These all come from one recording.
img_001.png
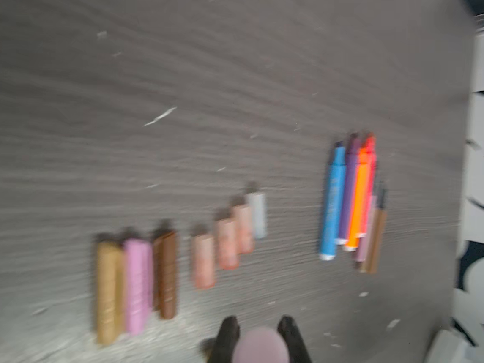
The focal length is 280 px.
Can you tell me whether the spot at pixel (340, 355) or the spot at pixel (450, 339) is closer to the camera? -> The spot at pixel (340, 355).
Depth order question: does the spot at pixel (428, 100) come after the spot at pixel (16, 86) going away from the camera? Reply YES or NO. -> YES.
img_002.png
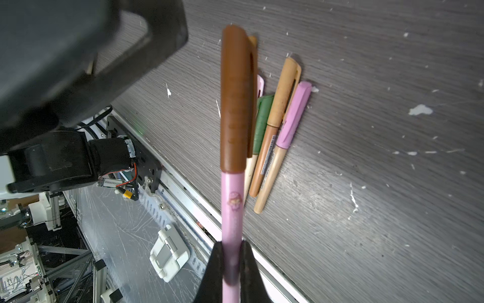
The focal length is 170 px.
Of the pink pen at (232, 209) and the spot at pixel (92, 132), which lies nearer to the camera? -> The pink pen at (232, 209).
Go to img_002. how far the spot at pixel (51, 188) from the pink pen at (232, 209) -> 29.9 centimetres.
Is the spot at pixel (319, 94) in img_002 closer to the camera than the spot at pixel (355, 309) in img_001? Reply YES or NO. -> YES.
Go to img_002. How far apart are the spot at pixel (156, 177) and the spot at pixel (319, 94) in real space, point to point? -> 27.7 centimetres.
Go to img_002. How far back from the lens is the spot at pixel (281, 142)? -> 16.2 centimetres.
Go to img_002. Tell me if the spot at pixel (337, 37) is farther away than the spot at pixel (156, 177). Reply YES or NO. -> NO.
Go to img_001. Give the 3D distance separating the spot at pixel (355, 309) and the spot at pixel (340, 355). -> 5.6 centimetres.
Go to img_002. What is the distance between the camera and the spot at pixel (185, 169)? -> 27.0 centimetres.
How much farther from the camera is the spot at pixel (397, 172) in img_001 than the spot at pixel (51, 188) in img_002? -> 17.8 centimetres.
